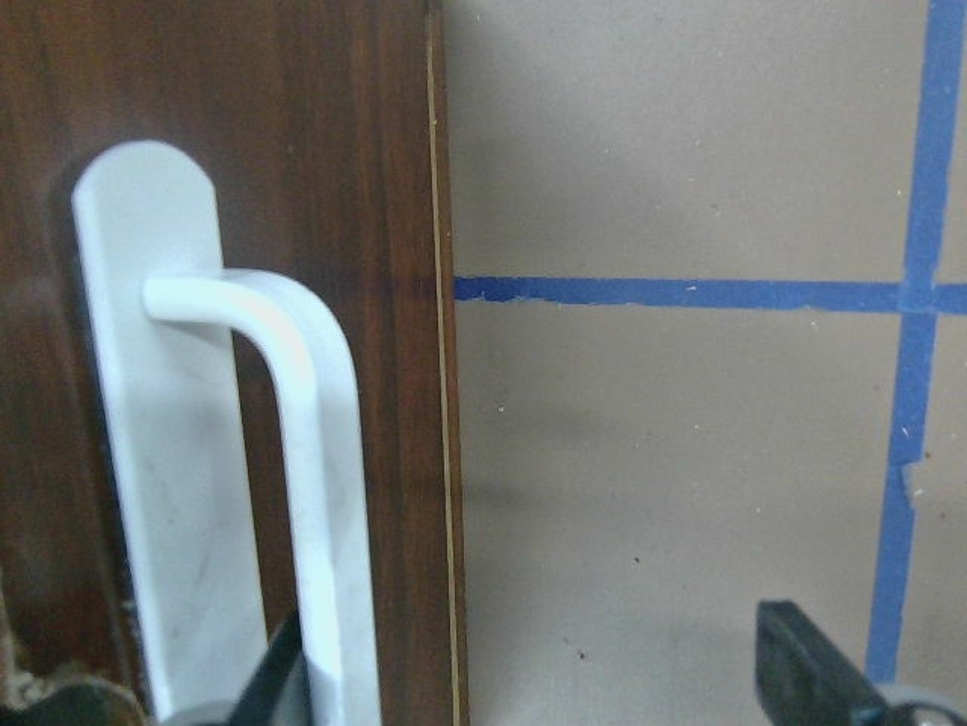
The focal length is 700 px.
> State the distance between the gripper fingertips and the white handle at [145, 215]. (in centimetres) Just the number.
11.7
